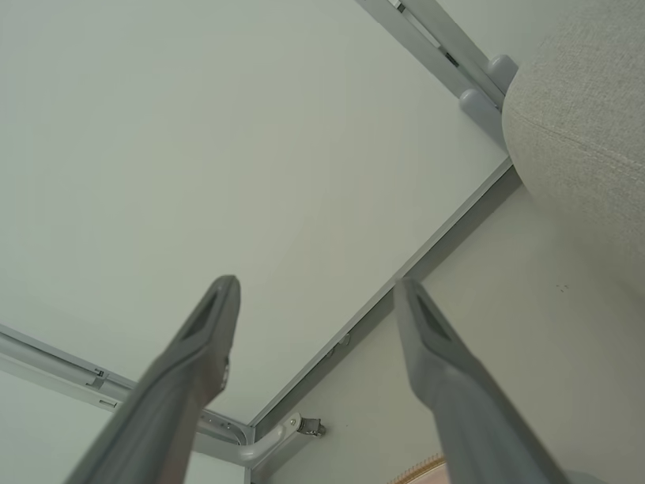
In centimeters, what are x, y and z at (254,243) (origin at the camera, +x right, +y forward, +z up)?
(-13.9, 79.1, -0.5)

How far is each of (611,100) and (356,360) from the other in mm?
774

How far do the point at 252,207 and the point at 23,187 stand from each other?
0.427 m

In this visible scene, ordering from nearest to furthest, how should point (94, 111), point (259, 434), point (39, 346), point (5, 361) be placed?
point (94, 111) → point (5, 361) → point (39, 346) → point (259, 434)

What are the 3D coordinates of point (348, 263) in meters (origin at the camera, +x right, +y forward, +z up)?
(0.055, 0.834, -0.048)

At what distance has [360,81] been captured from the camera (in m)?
0.673

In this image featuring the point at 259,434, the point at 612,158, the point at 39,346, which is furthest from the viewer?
the point at 259,434

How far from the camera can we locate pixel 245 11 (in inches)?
23.92

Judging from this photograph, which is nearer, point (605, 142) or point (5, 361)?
point (605, 142)

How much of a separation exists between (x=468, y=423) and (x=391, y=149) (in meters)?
0.700

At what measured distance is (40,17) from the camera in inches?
22.53

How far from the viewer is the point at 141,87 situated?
0.637 metres

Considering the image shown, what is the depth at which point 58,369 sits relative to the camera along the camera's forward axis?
32.72 inches

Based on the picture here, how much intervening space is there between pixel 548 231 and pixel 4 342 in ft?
3.597

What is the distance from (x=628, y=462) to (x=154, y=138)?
810 millimetres

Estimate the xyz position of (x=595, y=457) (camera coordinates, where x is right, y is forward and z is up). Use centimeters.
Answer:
(32.4, 45.2, -25.5)

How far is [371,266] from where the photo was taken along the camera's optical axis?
2.761ft

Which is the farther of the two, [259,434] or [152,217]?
[259,434]

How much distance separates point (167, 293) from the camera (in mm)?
824

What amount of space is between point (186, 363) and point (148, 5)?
2.247 feet

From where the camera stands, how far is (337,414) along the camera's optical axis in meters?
0.883

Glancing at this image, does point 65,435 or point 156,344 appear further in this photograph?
point 156,344

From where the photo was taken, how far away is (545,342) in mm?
581
